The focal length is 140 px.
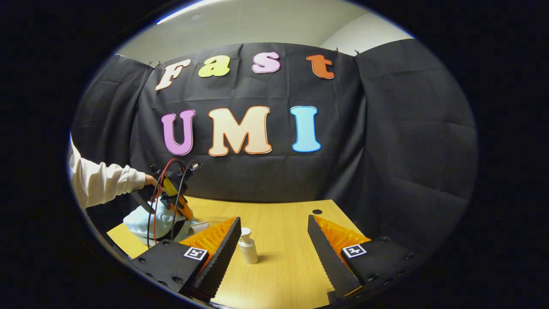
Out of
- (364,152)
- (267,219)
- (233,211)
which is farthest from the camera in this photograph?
(364,152)

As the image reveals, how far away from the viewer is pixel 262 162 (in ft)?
2.565

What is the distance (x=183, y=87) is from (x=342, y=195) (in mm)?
1485

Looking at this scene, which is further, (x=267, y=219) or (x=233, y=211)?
(x=233, y=211)

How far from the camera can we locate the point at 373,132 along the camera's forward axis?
27.70 inches

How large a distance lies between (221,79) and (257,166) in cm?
73.7

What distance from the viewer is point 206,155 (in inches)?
29.85

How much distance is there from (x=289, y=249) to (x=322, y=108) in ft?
2.874

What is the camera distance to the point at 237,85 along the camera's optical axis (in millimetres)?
770

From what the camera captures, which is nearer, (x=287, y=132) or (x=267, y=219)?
(x=267, y=219)

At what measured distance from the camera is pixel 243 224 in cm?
58.7

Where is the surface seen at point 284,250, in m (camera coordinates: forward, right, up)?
(0.404, 0.037, -0.393)

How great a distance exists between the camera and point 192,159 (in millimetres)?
755

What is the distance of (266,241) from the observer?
18.31 inches

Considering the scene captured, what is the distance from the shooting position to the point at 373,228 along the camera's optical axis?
2.148 ft

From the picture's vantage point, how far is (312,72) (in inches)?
29.89

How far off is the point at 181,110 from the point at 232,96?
38.0 cm

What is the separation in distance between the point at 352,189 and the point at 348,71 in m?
1.016

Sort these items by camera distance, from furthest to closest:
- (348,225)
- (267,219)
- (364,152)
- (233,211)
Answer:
(364,152) > (233,211) > (267,219) > (348,225)

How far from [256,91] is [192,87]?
488 millimetres

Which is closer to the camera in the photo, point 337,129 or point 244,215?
point 244,215

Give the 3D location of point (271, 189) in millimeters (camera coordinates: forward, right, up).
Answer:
(814, -15, -216)

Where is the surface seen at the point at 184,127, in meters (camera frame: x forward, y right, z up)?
(0.705, -0.565, 0.223)
